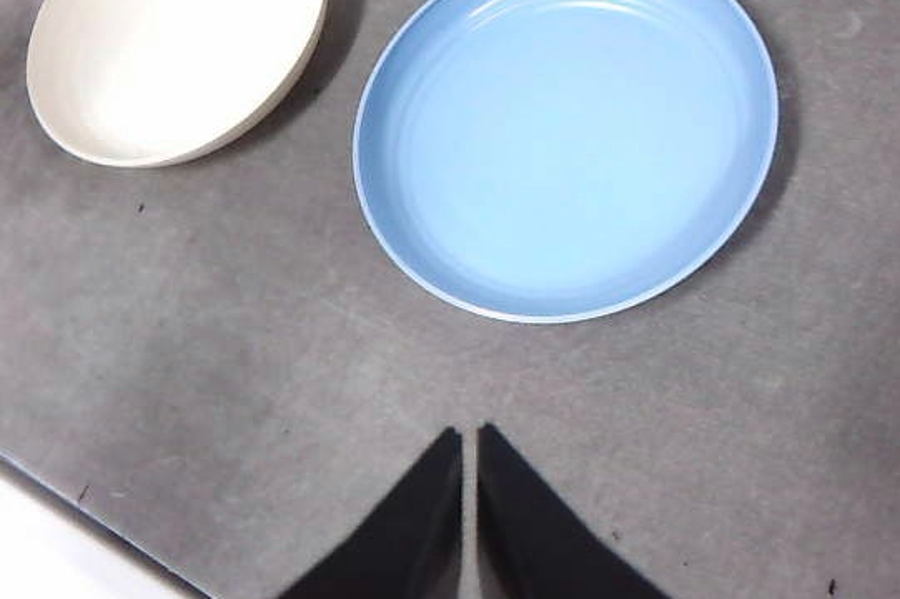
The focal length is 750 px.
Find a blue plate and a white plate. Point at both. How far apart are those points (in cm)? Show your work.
Blue plate: at (564, 135), depth: about 37.3 cm
White plate: at (177, 27), depth: about 46.5 cm
Gap in the image plane: about 24.2 cm
Depth gap = 46.5 - 37.3 = 9.2 cm
Straight-line distance = sqrt(gap in the image plane^2 + depth gap^2) = sqrt(24.2^2 + 9.2^2) = 25.9 cm
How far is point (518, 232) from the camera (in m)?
0.362
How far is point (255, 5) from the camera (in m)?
0.451
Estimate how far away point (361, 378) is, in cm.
36.4
